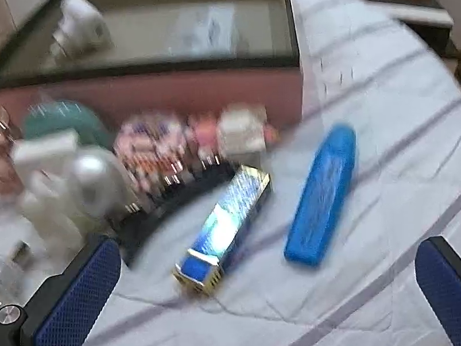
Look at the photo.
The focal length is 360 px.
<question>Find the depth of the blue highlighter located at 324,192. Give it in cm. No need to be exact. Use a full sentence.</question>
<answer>The blue highlighter located at 324,192 appears at a camera distance of 20cm.</answer>
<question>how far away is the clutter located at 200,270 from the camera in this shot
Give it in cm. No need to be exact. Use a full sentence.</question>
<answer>In this image, the depth of the clutter located at 200,270 is roughly 17cm.</answer>
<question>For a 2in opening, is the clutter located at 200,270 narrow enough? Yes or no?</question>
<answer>yes</answer>
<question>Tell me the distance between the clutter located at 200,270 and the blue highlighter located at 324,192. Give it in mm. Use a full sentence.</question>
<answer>The actual distance between the clutter located at 200,270 and the blue highlighter located at 324,192 is close to 84mm.</answer>
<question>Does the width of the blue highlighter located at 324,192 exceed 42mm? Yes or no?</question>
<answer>no</answer>
